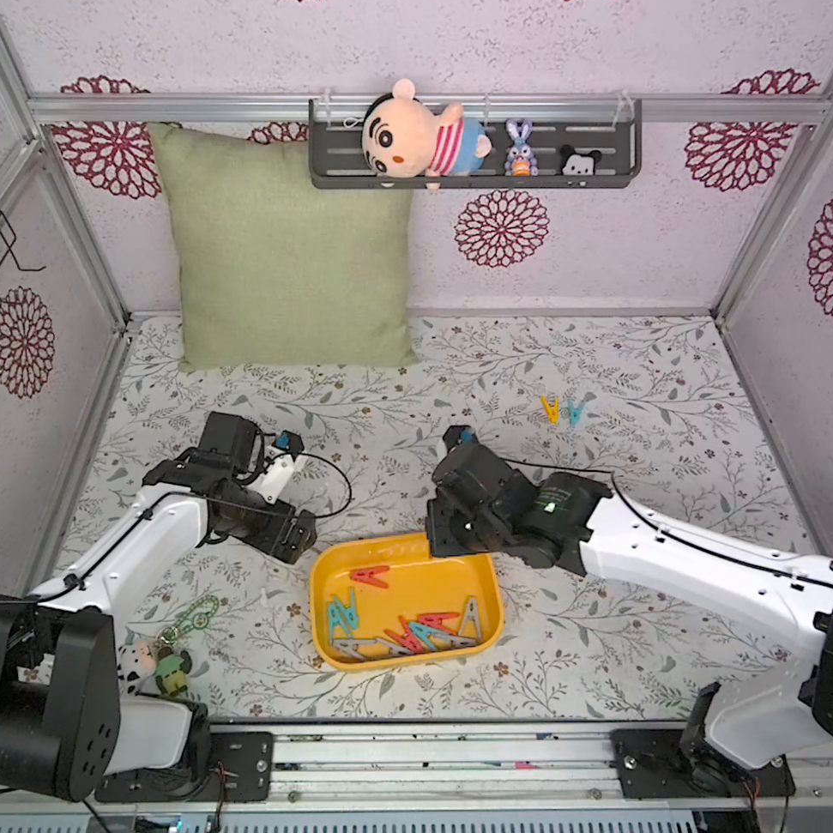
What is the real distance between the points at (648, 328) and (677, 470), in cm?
31.9
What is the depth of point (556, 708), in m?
0.802
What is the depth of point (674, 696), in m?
0.810
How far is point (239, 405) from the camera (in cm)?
111.2
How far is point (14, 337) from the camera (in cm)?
95.5
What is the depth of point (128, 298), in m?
1.263
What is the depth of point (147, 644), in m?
0.830
